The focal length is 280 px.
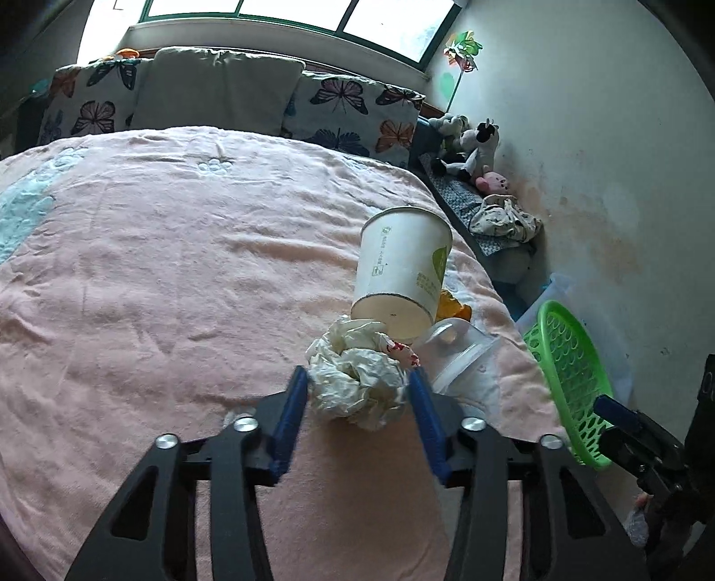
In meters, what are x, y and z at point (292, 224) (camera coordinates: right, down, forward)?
(-0.057, -0.070, 0.233)

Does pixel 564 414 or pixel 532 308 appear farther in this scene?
pixel 532 308

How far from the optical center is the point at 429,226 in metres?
0.185

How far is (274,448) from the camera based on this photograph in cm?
7.0

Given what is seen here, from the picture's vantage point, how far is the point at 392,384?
0.113 meters

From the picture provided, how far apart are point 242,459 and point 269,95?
1030 millimetres

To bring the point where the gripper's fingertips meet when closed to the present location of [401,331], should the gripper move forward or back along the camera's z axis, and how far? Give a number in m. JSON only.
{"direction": "forward", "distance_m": 0.033}

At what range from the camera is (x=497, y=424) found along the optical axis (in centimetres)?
18.0

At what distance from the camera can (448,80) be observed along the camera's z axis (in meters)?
1.173

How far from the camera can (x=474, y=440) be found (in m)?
0.070

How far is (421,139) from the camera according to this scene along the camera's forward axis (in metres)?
1.110

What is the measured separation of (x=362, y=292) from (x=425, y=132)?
1271 mm

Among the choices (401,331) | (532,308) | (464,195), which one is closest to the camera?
(401,331)

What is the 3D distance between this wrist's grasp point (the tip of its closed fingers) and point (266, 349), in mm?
57

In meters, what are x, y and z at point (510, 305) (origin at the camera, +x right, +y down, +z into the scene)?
(0.568, 0.007, 0.907)

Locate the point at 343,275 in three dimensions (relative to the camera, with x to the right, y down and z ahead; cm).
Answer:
(-1.0, -2.3, 21.6)

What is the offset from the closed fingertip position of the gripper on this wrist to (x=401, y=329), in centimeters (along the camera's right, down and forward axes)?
(2.7, -1.9, 3.3)

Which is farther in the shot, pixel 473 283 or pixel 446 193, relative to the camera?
pixel 446 193

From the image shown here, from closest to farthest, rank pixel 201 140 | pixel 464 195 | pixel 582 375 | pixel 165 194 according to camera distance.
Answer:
pixel 165 194 → pixel 201 140 → pixel 582 375 → pixel 464 195

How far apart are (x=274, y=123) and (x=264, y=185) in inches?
29.85

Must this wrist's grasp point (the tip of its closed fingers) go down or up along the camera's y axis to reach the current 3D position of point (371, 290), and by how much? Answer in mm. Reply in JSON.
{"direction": "up", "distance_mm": 43}

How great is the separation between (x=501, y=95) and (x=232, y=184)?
1.462 meters

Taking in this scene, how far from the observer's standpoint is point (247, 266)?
0.603 ft

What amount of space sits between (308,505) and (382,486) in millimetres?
42

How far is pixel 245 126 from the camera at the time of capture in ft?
2.418

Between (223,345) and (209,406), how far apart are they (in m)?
0.037

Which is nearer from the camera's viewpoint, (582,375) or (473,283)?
(473,283)
